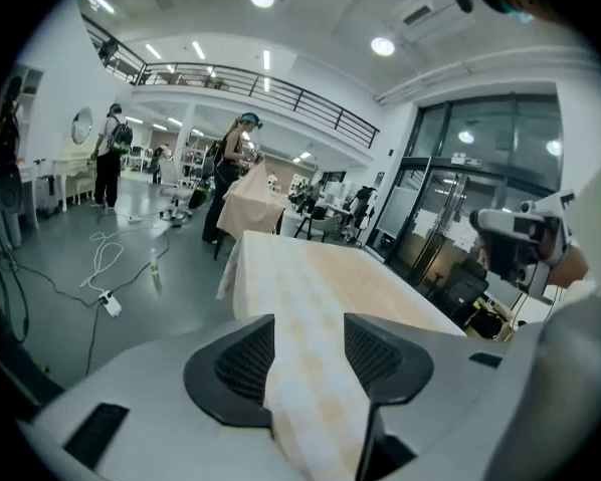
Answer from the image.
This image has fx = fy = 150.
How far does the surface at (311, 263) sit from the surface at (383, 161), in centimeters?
447.8 cm
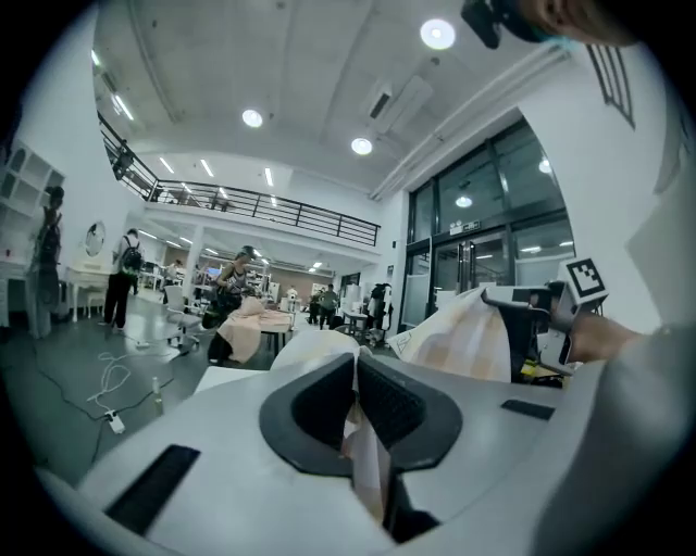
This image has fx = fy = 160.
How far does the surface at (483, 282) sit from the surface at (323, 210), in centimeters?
442.8 cm
